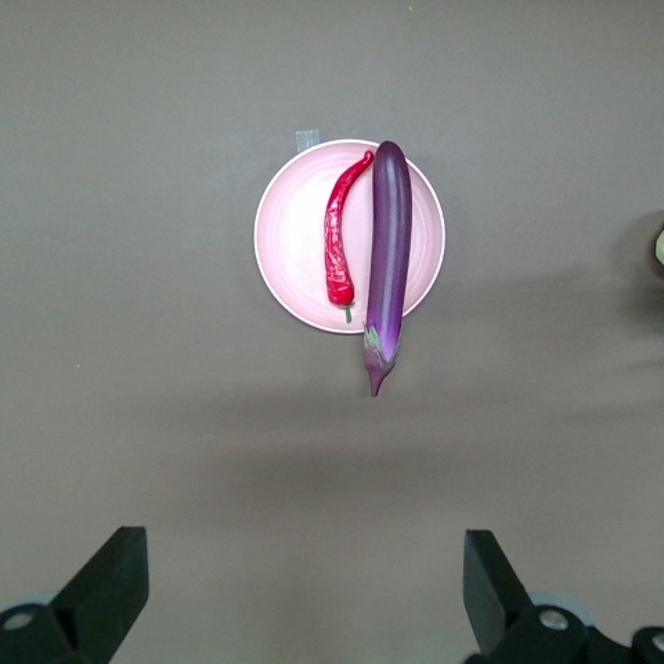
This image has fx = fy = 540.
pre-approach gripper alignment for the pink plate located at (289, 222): 45 millimeters left / 148 millimeters up
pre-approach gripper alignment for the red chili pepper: 10 millimeters right / 73 millimeters up
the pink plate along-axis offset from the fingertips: 410 millimeters
